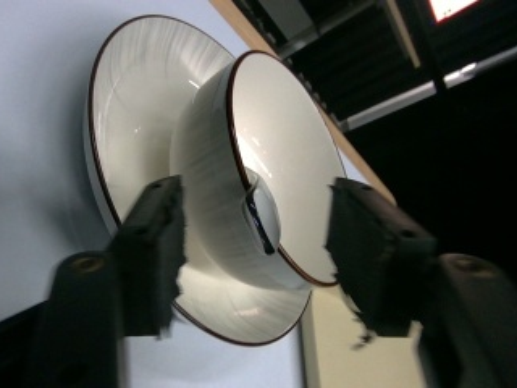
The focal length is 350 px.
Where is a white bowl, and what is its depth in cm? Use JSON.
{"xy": [265, 151], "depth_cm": 21.9}
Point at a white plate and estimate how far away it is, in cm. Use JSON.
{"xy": [159, 59], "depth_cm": 20.2}
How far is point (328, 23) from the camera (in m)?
1.648
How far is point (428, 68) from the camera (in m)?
1.336
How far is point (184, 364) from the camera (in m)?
0.162
